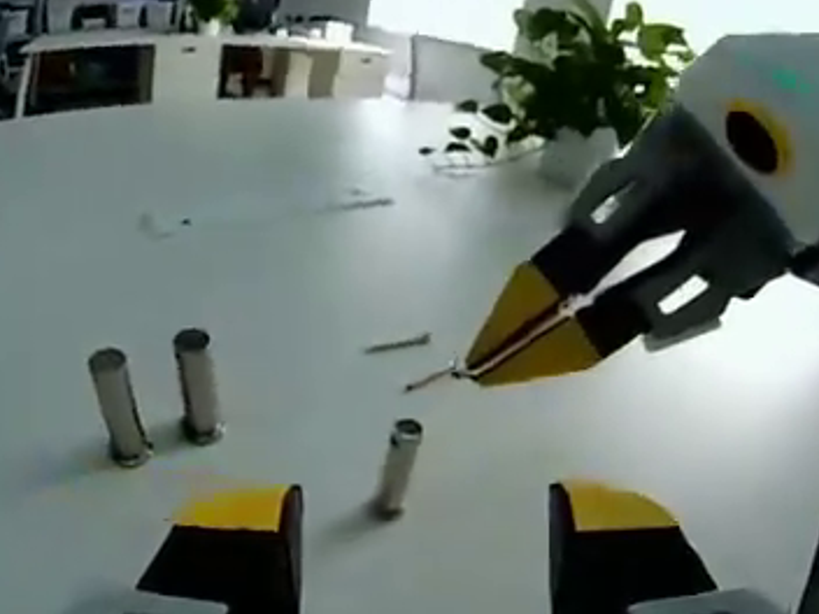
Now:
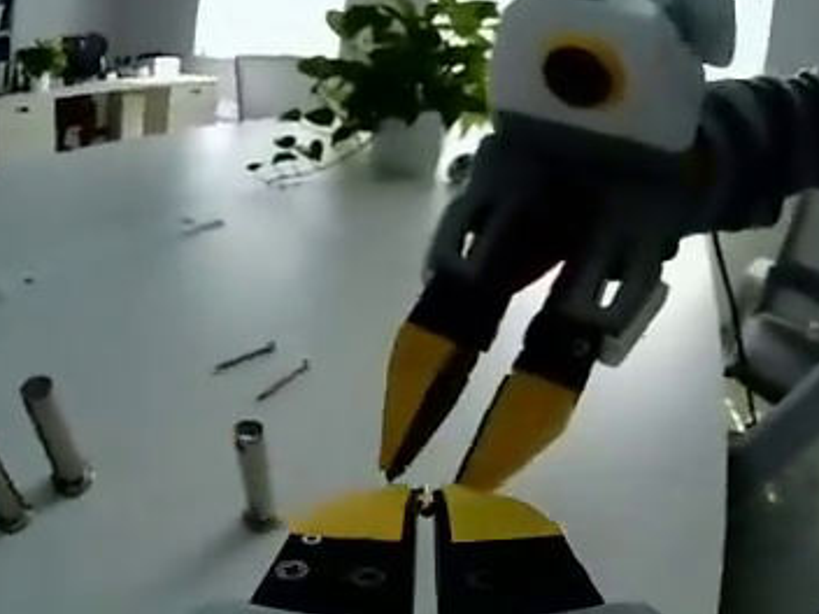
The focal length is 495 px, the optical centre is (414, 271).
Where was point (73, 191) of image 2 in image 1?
[234, 143]
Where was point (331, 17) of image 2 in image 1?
[518, 16]
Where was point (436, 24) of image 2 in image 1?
[621, 40]
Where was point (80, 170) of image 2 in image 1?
[242, 122]
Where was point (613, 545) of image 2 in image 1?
hidden
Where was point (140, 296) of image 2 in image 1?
[300, 261]
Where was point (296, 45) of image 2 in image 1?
[474, 33]
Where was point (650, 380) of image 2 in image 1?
[770, 448]
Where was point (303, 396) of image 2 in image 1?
[450, 395]
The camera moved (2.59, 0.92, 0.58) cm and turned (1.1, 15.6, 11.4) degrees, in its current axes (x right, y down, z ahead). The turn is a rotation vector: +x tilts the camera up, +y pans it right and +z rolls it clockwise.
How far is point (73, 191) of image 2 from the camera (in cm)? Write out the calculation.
In image 1: (234, 143)
Lens distortion: too large to triangulate
Estimated depth ≈ 61.8 cm
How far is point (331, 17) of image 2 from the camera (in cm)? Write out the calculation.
In image 1: (518, 16)
Lens distortion: too large to triangulate
Estimated depth ≈ 81.7 cm
